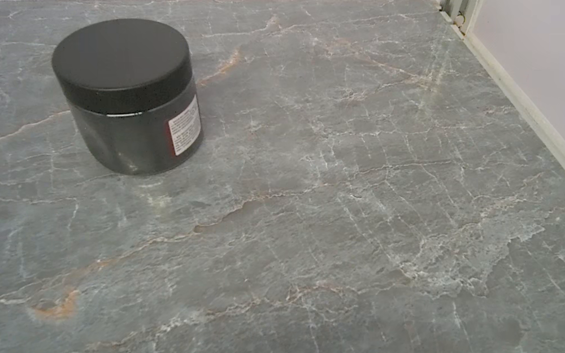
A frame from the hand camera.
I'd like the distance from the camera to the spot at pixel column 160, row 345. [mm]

177 mm.

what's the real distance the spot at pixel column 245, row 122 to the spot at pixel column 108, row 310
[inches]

5.7 in.

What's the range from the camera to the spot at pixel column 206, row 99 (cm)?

30.0 cm.

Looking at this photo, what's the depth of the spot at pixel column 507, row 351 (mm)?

172 mm.

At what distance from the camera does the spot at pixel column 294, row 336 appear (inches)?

7.0 in.

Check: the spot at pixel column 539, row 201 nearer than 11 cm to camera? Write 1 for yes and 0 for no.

0

